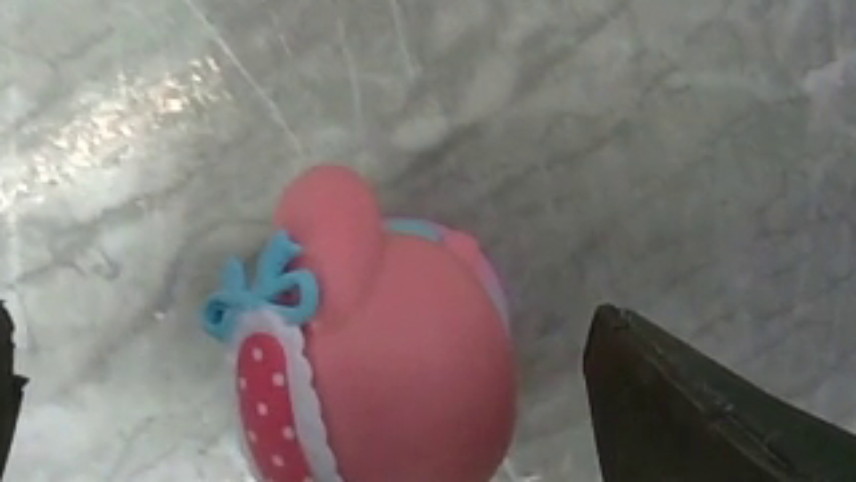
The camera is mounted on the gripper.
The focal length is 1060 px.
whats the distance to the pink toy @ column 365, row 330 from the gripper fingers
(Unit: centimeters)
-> 2.0cm
